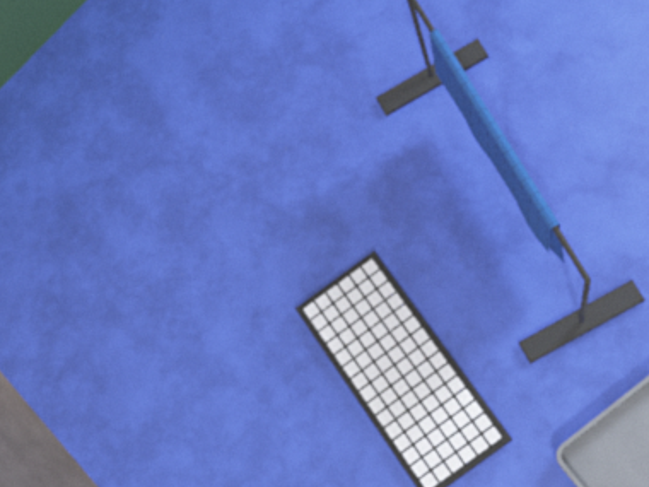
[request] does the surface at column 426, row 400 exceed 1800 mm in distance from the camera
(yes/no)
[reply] No
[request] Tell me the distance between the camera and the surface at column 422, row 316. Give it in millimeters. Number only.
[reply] 1108
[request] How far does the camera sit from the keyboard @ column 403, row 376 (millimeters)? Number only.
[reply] 1091
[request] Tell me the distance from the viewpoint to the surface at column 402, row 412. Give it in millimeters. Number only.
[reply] 1076
